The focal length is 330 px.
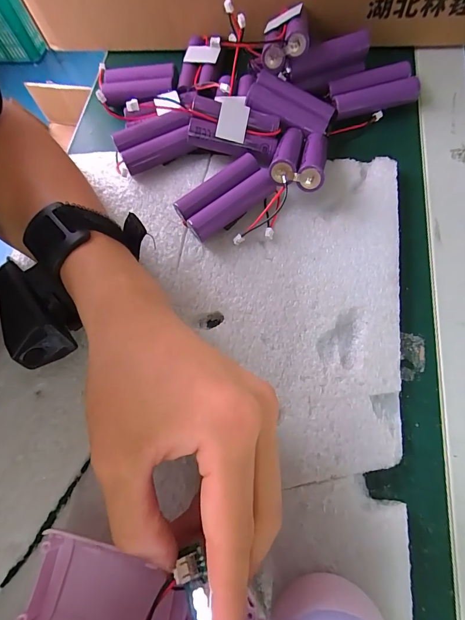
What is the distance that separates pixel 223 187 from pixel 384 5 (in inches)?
8.41

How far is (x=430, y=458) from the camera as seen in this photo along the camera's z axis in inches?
7.37

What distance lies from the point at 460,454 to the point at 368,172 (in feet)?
0.64

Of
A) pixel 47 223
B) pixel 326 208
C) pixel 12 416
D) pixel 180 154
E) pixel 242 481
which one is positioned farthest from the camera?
pixel 180 154

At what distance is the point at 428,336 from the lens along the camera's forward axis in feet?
0.69

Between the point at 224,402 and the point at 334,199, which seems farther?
the point at 334,199

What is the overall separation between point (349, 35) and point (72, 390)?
1.102 ft

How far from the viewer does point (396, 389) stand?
193 mm

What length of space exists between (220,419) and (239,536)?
0.04 metres

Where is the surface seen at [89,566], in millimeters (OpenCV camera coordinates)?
(-68, 123, 162)

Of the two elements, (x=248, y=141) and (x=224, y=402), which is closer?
(x=224, y=402)

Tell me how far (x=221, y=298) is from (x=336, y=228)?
0.303ft

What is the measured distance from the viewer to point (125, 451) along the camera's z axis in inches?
4.92

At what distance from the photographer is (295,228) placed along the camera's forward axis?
0.772 ft

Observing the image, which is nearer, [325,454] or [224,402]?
[224,402]

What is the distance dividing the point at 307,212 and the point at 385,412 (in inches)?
5.55

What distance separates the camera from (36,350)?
0.609 feet

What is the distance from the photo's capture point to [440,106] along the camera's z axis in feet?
0.90

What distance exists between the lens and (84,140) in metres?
0.33

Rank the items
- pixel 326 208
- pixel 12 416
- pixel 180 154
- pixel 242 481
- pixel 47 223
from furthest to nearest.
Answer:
1. pixel 180 154
2. pixel 326 208
3. pixel 12 416
4. pixel 47 223
5. pixel 242 481

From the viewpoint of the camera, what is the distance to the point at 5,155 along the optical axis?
208 mm

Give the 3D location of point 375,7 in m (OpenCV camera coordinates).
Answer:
(0.118, -0.250, 0.275)

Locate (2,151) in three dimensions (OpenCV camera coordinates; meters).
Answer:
(-0.143, -0.099, 0.208)
